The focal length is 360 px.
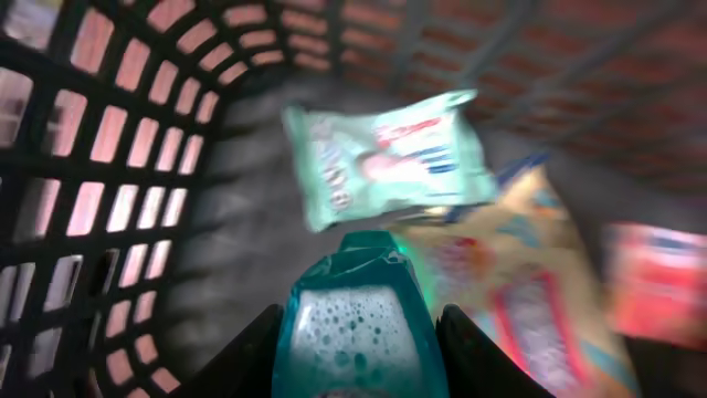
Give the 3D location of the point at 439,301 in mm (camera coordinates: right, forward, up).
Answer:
(51, 221, -63)

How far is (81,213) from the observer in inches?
6.26

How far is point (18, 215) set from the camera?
0.132 meters

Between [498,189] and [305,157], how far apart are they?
12.9 centimetres

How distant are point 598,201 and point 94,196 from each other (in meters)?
0.302

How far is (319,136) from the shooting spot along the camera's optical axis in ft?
0.722

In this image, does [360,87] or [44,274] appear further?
[360,87]

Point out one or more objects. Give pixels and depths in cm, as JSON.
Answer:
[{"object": "orange-and-yellow snack bag", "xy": [520, 289], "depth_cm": 22.4}, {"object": "teal packet", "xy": [356, 304], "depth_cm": 8.1}, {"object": "red packet", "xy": [657, 282], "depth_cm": 23.2}, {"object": "mint-green packet", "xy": [386, 154], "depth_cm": 21.9}]

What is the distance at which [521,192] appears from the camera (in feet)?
0.786

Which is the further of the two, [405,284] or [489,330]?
[489,330]

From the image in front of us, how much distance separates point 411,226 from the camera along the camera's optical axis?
23.7cm

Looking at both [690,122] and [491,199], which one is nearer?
[690,122]

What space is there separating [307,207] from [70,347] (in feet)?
0.485

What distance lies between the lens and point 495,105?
0.655 ft

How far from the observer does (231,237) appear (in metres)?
0.252

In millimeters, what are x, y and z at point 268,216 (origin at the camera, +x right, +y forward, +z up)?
(-61, 252, -12)

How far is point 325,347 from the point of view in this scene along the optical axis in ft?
0.253
